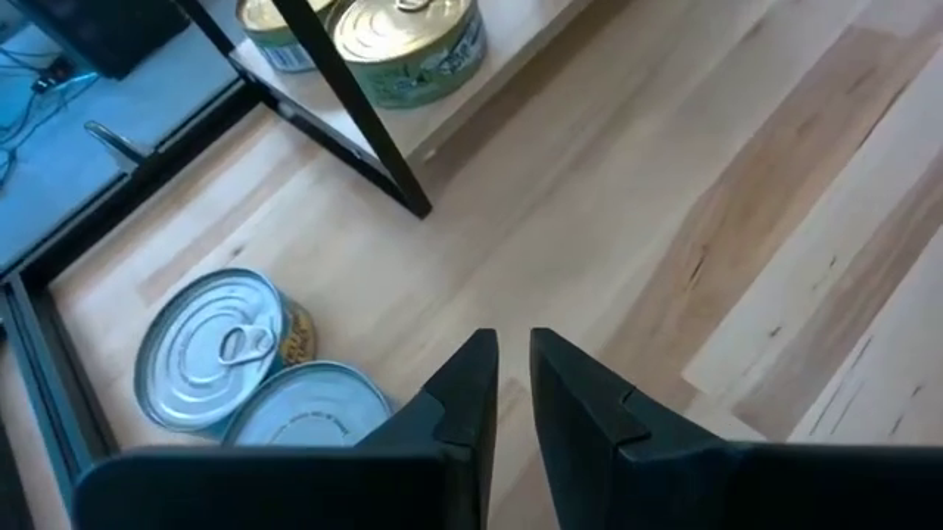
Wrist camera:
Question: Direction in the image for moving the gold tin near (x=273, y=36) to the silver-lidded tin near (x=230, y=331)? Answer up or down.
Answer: down

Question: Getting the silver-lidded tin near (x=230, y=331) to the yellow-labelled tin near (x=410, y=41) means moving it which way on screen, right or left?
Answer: right

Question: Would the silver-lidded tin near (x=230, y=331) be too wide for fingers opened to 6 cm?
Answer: Yes.

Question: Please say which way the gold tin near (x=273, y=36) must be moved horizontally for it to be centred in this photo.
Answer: right

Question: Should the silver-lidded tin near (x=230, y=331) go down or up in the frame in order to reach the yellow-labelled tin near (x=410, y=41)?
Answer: up

